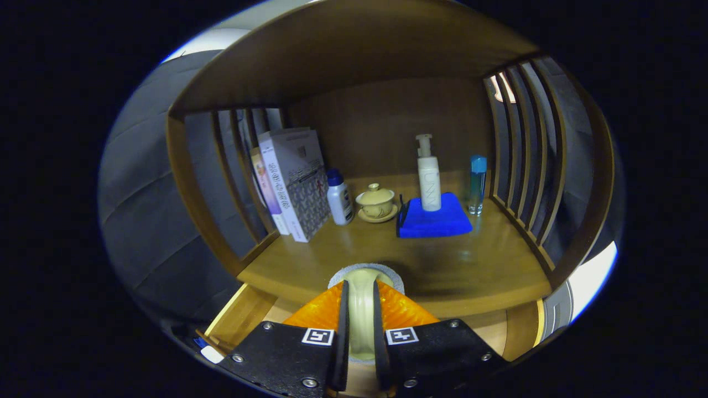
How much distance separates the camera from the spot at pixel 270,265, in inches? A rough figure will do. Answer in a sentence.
The distance from the camera to the spot at pixel 270,265 is 12 inches.
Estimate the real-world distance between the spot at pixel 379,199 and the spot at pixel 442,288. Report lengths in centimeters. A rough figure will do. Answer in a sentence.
As the crow flies, the spot at pixel 379,199 to the spot at pixel 442,288 is 22 centimeters.
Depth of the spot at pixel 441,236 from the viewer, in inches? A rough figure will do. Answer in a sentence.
The distance from the camera to the spot at pixel 441,236 is 12 inches.
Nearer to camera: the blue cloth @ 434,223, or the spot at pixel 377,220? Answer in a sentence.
Comparing the blue cloth @ 434,223 and the spot at pixel 377,220, the smaller distance from the camera belongs to the blue cloth @ 434,223.
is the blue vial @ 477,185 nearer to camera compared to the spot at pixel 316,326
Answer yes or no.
no
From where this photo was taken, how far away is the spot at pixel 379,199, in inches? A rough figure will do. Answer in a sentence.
The distance between the lens and the spot at pixel 379,199 is 14 inches.
